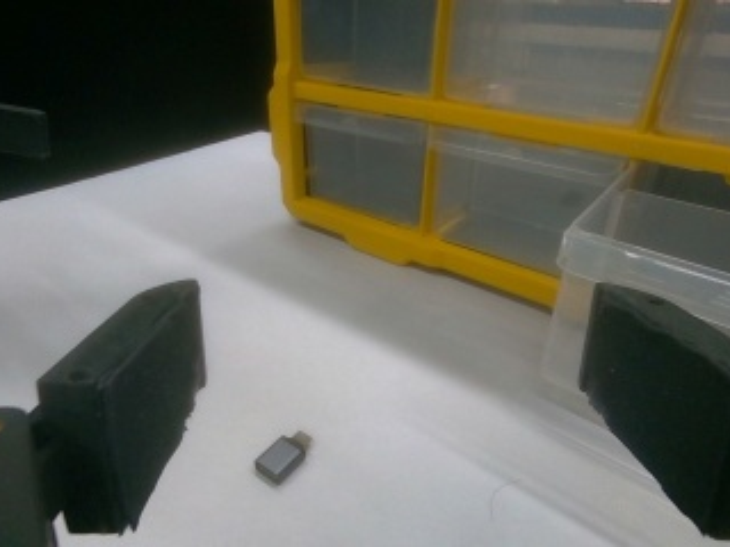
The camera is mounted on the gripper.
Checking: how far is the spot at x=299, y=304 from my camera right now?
The camera's distance to the spot at x=299, y=304 comes out to 0.331 m.
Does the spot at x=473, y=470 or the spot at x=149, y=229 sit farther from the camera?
Of the spot at x=473, y=470 and the spot at x=149, y=229, the one sitting further away is the spot at x=149, y=229.
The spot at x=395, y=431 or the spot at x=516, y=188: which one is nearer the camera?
Of the spot at x=516, y=188 and the spot at x=395, y=431, the one nearer the lens is the spot at x=395, y=431.
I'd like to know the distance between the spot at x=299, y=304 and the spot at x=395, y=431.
The Euclidean distance from the spot at x=299, y=304 to the spot at x=395, y=431 measures 0.122 m.
